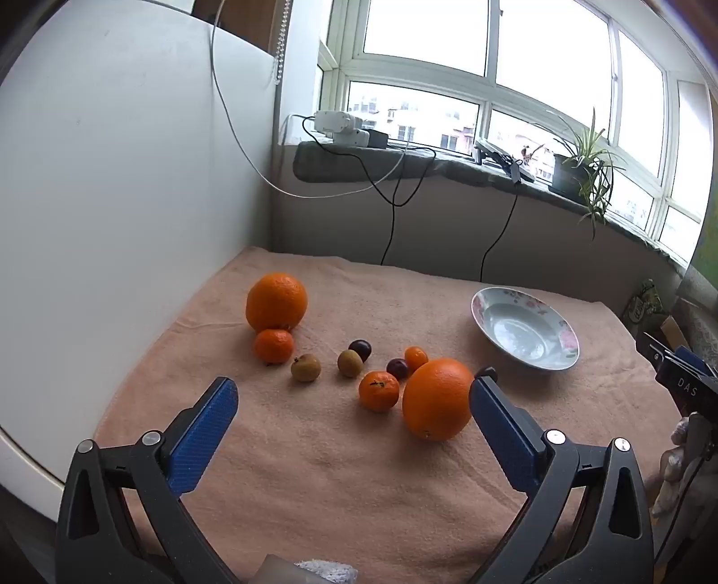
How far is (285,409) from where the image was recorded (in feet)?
0.757

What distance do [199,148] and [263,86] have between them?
0.232m

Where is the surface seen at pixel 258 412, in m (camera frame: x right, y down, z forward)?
(-0.085, 0.102, 0.223)

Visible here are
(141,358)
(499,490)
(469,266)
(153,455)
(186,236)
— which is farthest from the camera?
(469,266)

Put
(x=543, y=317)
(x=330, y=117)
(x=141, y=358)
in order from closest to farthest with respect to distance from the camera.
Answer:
1. (x=141, y=358)
2. (x=543, y=317)
3. (x=330, y=117)

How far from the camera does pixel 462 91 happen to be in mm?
929

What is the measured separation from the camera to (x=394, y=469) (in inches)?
7.43

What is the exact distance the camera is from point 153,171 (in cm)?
20.7

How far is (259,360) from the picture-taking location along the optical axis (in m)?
0.275

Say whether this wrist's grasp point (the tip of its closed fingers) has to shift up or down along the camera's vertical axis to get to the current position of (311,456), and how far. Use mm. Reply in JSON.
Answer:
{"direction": "down", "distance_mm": 91}

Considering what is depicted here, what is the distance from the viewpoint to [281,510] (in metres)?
0.151

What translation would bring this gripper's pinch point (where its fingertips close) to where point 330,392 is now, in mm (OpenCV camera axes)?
(-22, 54, 122)

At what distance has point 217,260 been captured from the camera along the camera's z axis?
1.289ft

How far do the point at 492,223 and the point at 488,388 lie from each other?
0.560 m

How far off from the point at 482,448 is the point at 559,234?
0.597 meters

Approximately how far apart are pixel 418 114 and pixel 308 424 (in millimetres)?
1372

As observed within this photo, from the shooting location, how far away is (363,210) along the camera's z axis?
0.564 m

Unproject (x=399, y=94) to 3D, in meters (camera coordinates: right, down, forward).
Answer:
(0.218, -0.969, 1.033)

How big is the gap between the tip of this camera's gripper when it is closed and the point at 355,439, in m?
0.117

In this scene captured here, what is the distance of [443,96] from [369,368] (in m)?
1.326

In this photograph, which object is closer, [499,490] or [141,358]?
[499,490]

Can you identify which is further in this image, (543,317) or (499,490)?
(543,317)

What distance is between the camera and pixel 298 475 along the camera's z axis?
0.178m

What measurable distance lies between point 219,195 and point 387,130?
1111 mm

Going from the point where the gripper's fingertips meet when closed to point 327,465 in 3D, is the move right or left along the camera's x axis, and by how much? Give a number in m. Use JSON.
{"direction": "left", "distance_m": 0.020}

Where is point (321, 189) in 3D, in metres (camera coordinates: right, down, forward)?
(-0.068, -0.233, 0.554)

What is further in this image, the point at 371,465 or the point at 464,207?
the point at 464,207
